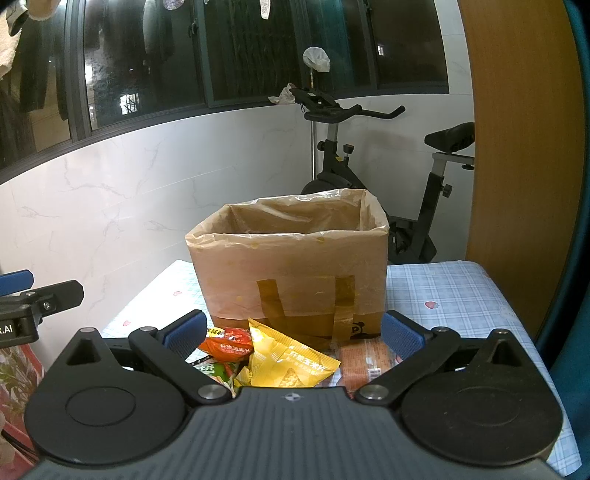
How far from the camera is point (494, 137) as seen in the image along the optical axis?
1.665 feet

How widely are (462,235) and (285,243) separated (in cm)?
117.8

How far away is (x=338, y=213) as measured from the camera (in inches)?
21.56

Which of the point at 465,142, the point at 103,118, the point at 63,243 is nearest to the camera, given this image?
the point at 465,142

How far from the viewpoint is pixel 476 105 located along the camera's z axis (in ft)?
1.672

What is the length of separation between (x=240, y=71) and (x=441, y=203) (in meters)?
1.426

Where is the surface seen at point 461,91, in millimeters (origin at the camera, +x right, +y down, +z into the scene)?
(758, -711, 928)

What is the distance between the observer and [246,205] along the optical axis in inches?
22.65

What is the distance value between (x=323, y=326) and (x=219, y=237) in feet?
0.704

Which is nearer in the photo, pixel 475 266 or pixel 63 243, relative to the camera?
pixel 475 266

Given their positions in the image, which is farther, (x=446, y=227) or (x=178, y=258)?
(x=178, y=258)

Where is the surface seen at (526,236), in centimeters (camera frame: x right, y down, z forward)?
(59.7, -2.9, 52.1)

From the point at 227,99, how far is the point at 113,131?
707mm

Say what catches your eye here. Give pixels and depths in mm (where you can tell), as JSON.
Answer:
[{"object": "yellow snack bag", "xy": [287, 361], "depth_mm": 324}, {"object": "brown wrapped packet", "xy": [363, 359], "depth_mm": 379}, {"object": "green packet", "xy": [209, 368]}]

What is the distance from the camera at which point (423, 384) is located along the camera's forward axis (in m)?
0.056

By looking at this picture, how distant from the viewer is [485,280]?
1.829 ft

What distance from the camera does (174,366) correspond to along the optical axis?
66 millimetres

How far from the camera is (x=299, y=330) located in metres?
0.441
